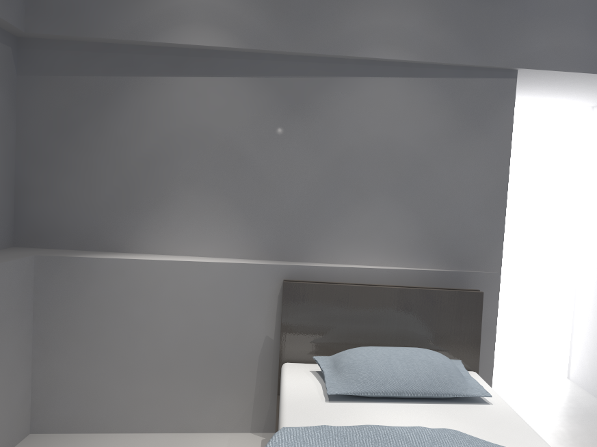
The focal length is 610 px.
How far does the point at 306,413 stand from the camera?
92.9 inches

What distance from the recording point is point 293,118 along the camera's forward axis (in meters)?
3.24

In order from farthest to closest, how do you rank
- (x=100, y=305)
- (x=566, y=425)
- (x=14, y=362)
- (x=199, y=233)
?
(x=566, y=425) → (x=199, y=233) → (x=100, y=305) → (x=14, y=362)

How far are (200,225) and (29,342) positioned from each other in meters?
1.02

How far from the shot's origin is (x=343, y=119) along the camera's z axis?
3245 mm

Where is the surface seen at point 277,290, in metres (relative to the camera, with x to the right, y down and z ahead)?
(-0.11, 0.35, 3.15)

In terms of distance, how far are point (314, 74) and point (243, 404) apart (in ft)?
5.84

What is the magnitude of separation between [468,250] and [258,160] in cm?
124

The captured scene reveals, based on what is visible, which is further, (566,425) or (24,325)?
(566,425)

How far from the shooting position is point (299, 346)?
10.1ft

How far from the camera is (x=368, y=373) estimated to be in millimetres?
2585

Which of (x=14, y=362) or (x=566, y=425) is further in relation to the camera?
(x=566, y=425)

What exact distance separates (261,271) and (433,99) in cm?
130

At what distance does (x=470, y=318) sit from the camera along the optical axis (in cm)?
309

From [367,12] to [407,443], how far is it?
2.16 m

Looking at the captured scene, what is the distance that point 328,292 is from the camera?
3.08 meters

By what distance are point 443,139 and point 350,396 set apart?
58.1 inches

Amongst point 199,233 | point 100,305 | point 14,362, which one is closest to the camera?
point 14,362

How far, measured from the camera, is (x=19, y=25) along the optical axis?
301 cm

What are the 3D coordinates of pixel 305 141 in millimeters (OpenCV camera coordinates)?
(37, -437, 3248)

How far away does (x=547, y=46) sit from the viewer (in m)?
3.21

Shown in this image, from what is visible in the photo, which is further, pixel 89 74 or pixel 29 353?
pixel 89 74

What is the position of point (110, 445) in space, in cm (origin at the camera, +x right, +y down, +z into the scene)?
(-91, 108, 295)
